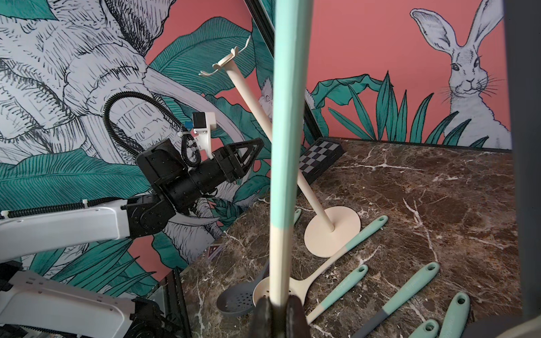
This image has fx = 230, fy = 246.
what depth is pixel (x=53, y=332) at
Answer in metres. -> 0.374 metres.
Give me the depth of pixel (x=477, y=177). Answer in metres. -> 0.431 metres.
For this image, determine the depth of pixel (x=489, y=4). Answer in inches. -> 14.7 inches.
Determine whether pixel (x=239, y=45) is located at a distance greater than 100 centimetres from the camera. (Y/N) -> N.
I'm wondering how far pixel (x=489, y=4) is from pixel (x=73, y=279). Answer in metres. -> 1.120 metres.
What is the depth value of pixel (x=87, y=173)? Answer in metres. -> 0.634 metres.
